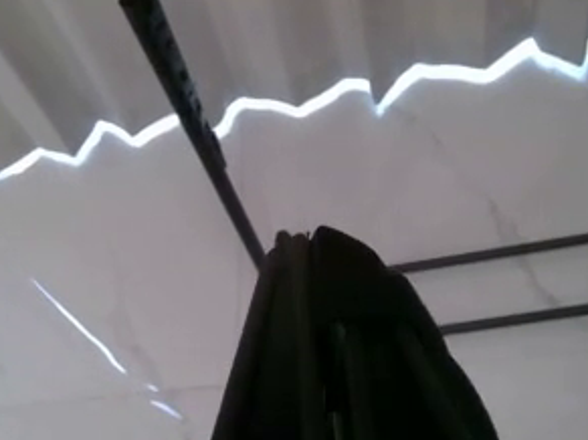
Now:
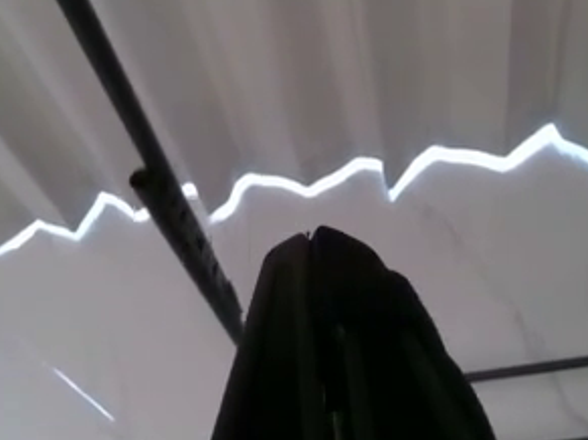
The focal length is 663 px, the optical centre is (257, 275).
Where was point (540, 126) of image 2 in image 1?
[520, 40]
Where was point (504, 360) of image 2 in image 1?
[478, 244]
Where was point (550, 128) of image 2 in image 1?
[529, 42]
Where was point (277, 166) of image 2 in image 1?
[269, 89]
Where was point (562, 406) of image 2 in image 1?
[533, 286]
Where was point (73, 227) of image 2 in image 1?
[73, 152]
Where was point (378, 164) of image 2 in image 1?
[366, 84]
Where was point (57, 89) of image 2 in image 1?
[60, 1]
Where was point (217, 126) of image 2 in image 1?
[211, 41]
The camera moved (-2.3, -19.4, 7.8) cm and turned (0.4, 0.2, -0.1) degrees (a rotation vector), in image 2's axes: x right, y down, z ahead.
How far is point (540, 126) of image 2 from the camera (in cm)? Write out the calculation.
Match in image 1: (520, 40)
Lens distortion: small
Corrected for the turn = (520, 40) rotated by (-0.4, -0.2, 0.1) degrees = (517, 46)
Parallax in y = 46 − 126 = -80 px
Pixels from centre = 46 − 275 = -229 px
Depth = (focal length × move down − pixels from centre × move ahead) / parallax = (663 × (-19.4) − (-229) × 7.8) / (-80) = (-12862.2 − (-1786.2)) / (-80) = -11076 / (-80) = 138.4 cm
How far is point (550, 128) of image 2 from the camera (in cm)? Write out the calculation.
Match in image 1: (529, 42)
Lens distortion: small
Corrected for the turn = (529, 42) rotated by (-0.4, -0.2, 0.1) degrees = (526, 48)
Parallax in y = 48 − 128 = -80 px
Pixels from centre = 48 − 275 = -227 px
Depth = (focal length × move down − pixels from centre × move ahead) / parallax = (663 × (-19.4) − (-227) × 7.8) / (-80) = (-12862.2 − (-1770.6)) / (-80) = -11091.6 / (-80) = 138.6 cm
